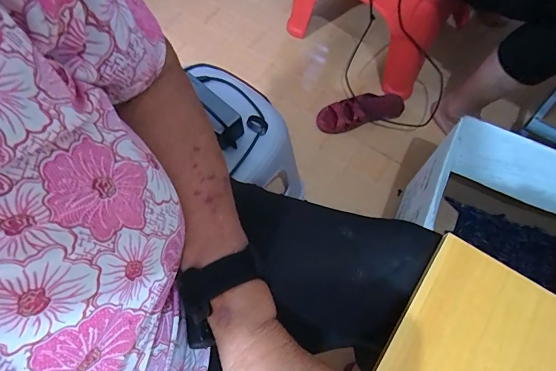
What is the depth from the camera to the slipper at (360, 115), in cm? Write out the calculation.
Edges: (316, 124), (402, 99)
True size across the view ~ 23.7 cm
Size in pixels = sqrt((402 - 316)**2 + (124 - 99)**2) = 90 px
Focal length ~ 380 px
Distance = focal length * true size / size in pixels = 380 * 23.7 / 90 = 100.1 cm
